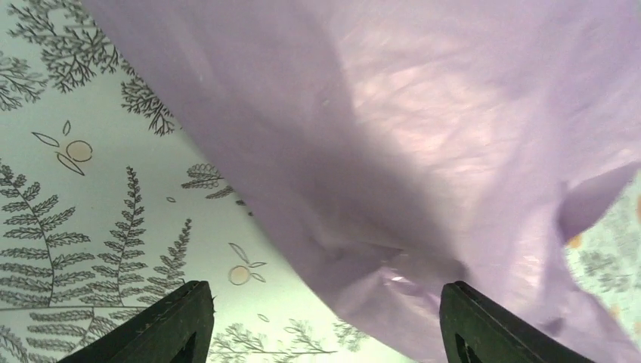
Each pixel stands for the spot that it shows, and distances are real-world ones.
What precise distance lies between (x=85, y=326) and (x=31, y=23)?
0.102 meters

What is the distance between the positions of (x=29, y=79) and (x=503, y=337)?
0.495 feet

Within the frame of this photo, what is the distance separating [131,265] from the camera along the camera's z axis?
11.5 centimetres

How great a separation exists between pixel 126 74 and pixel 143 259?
6.8cm

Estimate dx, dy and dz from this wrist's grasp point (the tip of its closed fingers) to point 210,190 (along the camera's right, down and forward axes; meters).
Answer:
(-0.047, -0.030, 0.036)

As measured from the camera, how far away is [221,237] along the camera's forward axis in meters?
0.132

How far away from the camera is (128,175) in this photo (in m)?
0.117

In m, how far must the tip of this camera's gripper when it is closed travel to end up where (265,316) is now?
0.055

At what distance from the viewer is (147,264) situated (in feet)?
0.386

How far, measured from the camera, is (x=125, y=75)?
0.119m

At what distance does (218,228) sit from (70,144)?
5.8 cm

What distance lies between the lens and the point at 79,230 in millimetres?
108

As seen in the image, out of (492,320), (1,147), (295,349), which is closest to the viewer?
(492,320)

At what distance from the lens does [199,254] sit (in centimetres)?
12.7

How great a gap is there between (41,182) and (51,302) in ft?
0.127

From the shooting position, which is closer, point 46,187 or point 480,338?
point 480,338

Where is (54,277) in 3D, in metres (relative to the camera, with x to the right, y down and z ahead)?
(-0.086, 0.031, 0.104)

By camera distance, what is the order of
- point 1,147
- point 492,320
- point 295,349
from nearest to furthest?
point 492,320 < point 1,147 < point 295,349

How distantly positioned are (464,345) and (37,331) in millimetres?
126

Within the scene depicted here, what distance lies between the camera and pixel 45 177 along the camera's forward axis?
0.345ft

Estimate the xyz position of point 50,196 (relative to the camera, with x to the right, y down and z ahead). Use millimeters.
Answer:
(-88, 5, 105)

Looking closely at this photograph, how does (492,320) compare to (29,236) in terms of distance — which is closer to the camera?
(492,320)

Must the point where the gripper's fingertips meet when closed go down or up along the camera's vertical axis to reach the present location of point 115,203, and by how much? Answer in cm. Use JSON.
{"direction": "up", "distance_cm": 2.7}

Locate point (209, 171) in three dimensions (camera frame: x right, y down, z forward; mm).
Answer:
(-45, -4, 132)

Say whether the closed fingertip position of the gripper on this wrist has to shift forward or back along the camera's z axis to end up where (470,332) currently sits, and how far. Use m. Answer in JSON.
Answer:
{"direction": "back", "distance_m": 0.019}

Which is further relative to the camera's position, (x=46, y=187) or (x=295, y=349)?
(x=295, y=349)

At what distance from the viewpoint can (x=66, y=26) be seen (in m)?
0.111
